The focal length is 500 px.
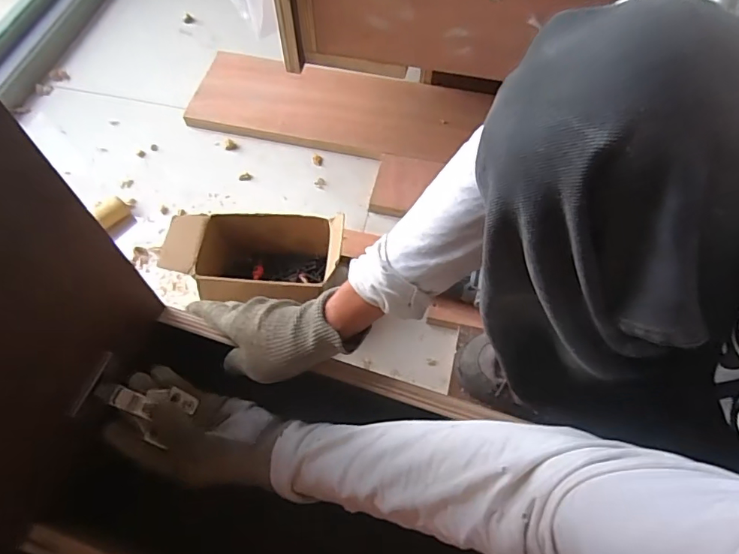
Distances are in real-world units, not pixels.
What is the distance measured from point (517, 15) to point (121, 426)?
57.6 centimetres

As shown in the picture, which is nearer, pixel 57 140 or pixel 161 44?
pixel 57 140

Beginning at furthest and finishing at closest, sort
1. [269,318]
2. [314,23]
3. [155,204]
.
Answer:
[155,204], [314,23], [269,318]

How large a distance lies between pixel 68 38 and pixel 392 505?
987mm

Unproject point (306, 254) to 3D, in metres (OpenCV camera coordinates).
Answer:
(-0.086, -0.030, 0.680)

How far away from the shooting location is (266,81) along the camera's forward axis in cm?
86.2

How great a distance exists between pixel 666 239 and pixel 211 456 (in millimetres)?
392

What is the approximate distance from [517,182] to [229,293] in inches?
16.71

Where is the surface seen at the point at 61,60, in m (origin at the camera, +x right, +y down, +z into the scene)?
(-0.554, -0.389, 0.900)

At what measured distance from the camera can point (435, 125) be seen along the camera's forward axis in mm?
803

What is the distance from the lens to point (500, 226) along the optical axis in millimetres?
247

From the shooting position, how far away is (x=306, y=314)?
0.442m

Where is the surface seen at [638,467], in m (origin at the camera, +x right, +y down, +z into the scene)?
(0.144, 0.102, 0.268)

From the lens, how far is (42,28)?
2.908 feet

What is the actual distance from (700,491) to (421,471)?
0.589 feet

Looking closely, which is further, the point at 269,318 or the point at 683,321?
the point at 269,318

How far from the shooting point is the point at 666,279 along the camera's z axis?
20.5cm

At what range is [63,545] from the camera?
40.0 centimetres

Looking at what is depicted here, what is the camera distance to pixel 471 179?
374 millimetres

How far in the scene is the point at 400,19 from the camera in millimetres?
578

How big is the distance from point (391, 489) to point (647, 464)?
0.176m

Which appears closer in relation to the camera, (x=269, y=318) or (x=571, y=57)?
(x=571, y=57)

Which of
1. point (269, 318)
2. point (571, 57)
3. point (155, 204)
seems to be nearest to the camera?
point (571, 57)
